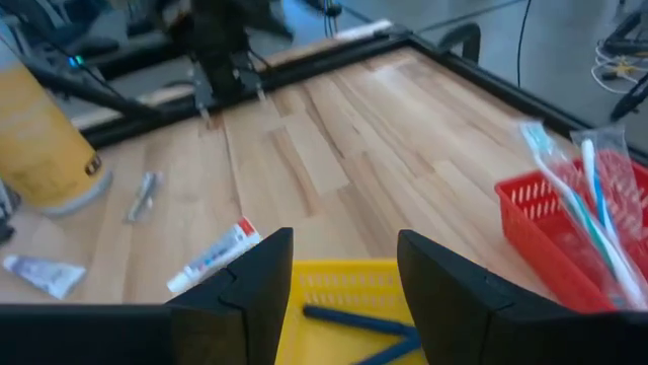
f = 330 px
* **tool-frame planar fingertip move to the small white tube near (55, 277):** Left: 31.1 cm, down: 17.1 cm
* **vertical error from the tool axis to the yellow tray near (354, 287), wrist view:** Down: 11.4 cm
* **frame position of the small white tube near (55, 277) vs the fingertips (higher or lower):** Lower
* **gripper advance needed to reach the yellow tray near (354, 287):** 12.1 cm
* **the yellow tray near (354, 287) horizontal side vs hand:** Right
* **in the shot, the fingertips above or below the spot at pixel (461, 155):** Below
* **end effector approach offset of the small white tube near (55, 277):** 20.9 cm
